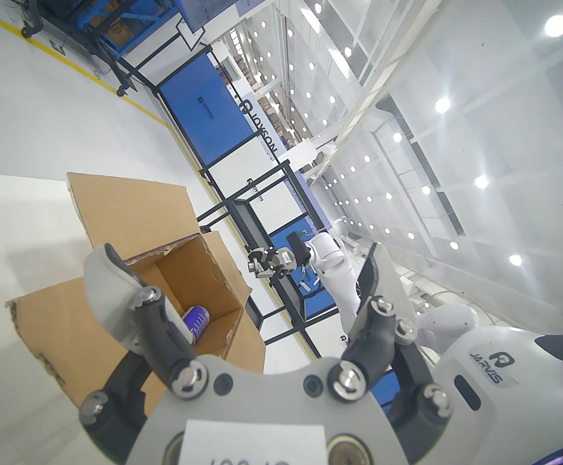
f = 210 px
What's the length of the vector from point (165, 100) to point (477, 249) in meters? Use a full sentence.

The actual distance between point (165, 100) and point (477, 249) is close to 6.88 m.

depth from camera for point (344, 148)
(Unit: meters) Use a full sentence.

In camera coordinates, point (344, 148) has a depth of 6.26 m.

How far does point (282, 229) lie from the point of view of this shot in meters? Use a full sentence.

Along the camera's viewing axis, point (282, 229) is 3.19 m out.

